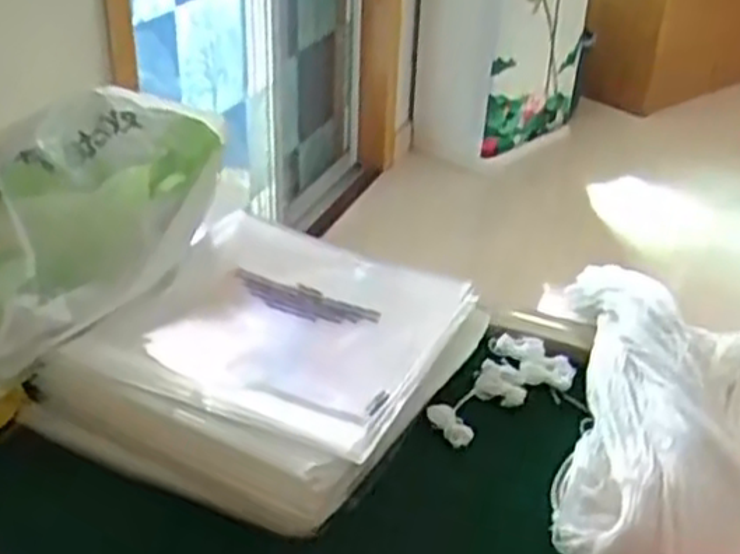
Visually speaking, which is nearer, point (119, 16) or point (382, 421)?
point (382, 421)

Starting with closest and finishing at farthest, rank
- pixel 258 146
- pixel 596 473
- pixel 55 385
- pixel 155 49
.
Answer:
pixel 596 473 → pixel 55 385 → pixel 155 49 → pixel 258 146

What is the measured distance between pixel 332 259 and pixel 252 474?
0.765 feet

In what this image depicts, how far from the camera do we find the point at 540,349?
2.096 feet

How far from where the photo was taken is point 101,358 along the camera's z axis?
1.836 ft

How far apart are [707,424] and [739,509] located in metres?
0.047

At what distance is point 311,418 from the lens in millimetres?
519

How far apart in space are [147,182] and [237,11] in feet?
5.017

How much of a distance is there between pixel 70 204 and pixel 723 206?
2448mm

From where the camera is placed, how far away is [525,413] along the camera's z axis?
23.92 inches

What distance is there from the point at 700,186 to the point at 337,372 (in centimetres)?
243.5

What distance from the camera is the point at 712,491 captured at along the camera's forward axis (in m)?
0.460

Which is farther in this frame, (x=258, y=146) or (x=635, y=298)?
(x=258, y=146)

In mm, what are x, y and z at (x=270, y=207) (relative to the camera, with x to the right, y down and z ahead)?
(-291, -203, 2600)

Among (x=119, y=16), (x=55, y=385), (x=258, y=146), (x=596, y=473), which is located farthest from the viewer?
(x=258, y=146)

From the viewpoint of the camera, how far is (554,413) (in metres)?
0.611

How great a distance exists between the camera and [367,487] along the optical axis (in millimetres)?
513

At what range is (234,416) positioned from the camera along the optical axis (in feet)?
1.695

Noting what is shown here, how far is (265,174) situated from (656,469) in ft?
6.849

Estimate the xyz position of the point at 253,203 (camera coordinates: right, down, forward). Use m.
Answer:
(-0.334, -0.211, 2.549)

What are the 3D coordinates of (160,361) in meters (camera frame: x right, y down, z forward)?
(-0.130, 0.053, 0.552)

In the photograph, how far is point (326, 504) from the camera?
48.6 centimetres

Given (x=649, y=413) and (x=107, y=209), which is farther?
(x=107, y=209)
